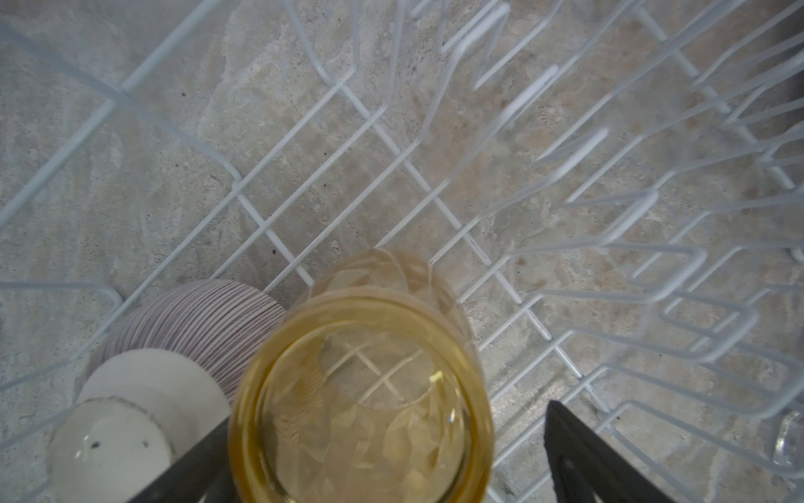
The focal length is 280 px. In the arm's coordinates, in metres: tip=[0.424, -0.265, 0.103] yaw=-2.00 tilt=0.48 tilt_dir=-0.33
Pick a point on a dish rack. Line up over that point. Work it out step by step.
Dish rack: at (651, 346)
Where the gripper would land: (393, 421)
Offset right in the picture ≈ 0.158 m
Offset up in the picture ≈ 0.000 m
Picture right, in the arm's axes = (cos(yaw), sin(yaw)) = (cos(-2.00), sin(-2.00)) = (-0.416, -0.909)
Picture up, in the arm's axes = (-sin(yaw), cos(yaw)) = (0.909, -0.416)
Move = offset right × picture right + offset up × picture up = 0.158 × (-0.416, -0.909) + 0.000 × (0.909, -0.416) = (-0.066, -0.144) m
Goal = tip + move = (0.424, -0.265) + (-0.066, -0.144) = (0.358, -0.409) m
Distance to move = √((-0.066)² + (-0.144)²) = 0.158 m
Lined up to begin with (within 0.02 m)? 0.158 ≥ 0.02, so no
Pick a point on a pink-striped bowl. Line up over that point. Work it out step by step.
Pink-striped bowl: at (210, 320)
Where the gripper would land: (393, 421)
Offset right in the picture ≈ -0.082 m
Offset up in the picture ≈ 0.026 m
Picture right, in the arm's axes = (cos(yaw), sin(yaw)) = (cos(-2.00), sin(-2.00)) = (-0.416, -0.909)
Picture up, in the arm's axes = (-sin(yaw), cos(yaw)) = (0.909, -0.416)
Move = offset right × picture right + offset up × picture up = -0.082 × (-0.416, -0.909) + 0.026 × (0.909, -0.416) = (0.058, 0.064) m
Goal = tip + move = (0.424, -0.265) + (0.058, 0.064) = (0.482, -0.201) m
Distance to move = √(0.058² + 0.064²) = 0.086 m
Lined up to begin with (within 0.02 m)? 0.086 ≥ 0.02, so no
